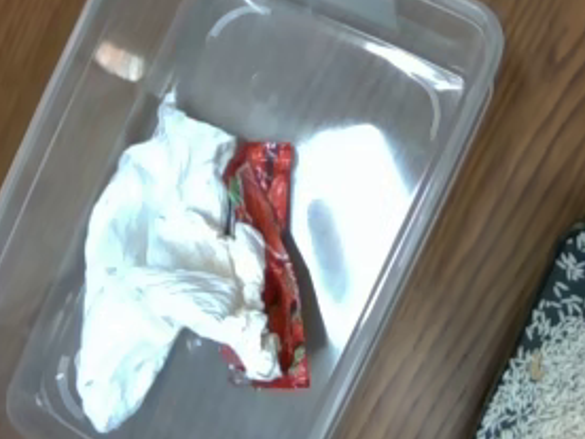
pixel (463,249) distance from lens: 38.2 cm
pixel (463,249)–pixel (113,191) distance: 20.2 cm
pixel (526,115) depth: 37.4 cm
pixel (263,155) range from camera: 39.1 cm
